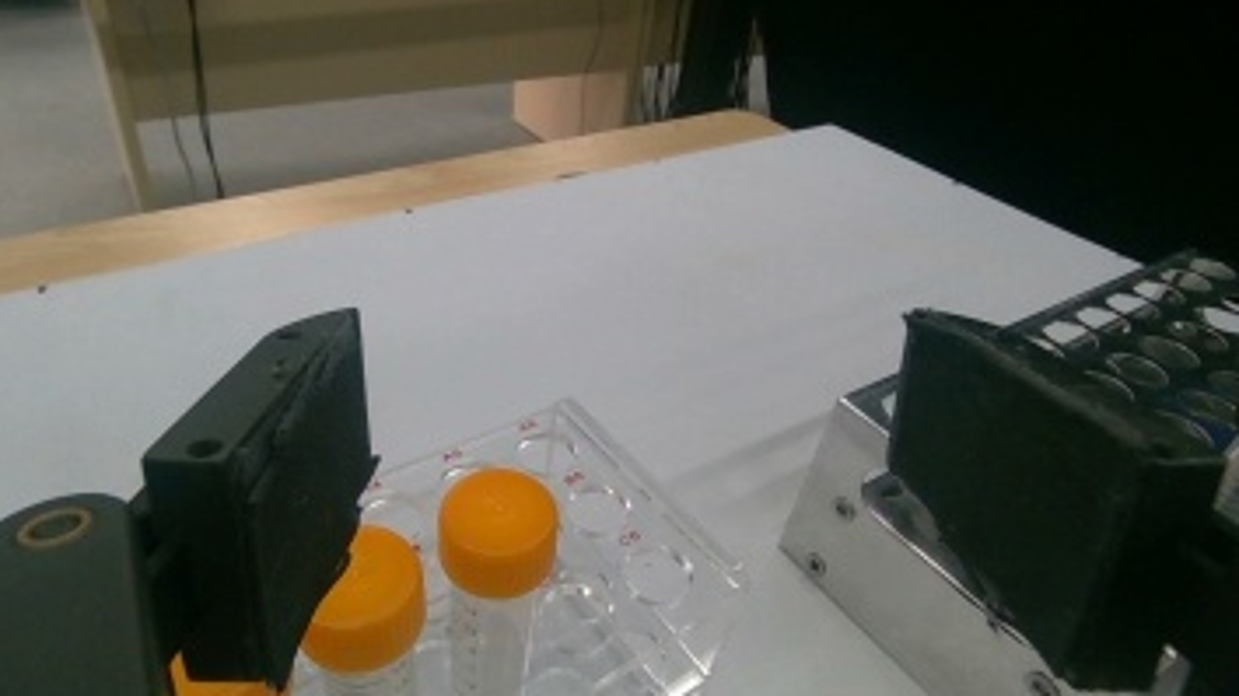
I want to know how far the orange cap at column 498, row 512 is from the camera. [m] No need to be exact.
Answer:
0.13 meters
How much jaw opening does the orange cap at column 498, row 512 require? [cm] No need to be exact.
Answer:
2 centimeters
